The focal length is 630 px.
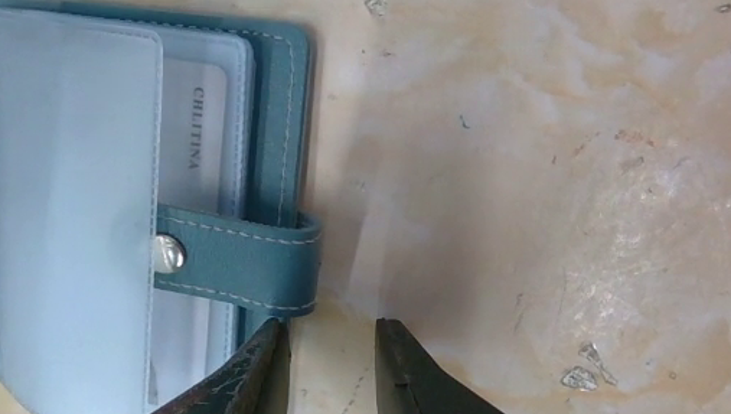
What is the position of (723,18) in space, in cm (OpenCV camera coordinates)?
(6.9, -3.7, 12.4)

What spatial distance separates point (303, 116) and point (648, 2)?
0.242 ft

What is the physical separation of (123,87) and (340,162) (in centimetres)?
5.0

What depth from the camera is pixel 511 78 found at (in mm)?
133

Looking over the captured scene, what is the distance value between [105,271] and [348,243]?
0.057 meters

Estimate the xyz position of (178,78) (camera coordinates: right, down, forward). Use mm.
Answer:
(-42, -29, 141)

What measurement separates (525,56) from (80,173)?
10.1cm

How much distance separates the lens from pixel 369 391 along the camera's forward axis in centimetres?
15.5

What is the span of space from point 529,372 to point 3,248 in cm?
13.1

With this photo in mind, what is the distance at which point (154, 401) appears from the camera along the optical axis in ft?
0.502

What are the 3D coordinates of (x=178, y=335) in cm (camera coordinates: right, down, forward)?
(-4.7, 3.2, 15.2)

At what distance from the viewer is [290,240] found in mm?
137

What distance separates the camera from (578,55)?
0.130 meters

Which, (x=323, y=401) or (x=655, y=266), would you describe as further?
(x=323, y=401)

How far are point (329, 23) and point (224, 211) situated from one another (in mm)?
48

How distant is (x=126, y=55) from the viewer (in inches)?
5.30

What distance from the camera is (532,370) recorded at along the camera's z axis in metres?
0.147

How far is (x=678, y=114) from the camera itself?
0.424 feet

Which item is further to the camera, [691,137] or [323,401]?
[323,401]

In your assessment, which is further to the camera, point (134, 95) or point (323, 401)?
point (323, 401)

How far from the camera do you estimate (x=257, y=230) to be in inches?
5.42
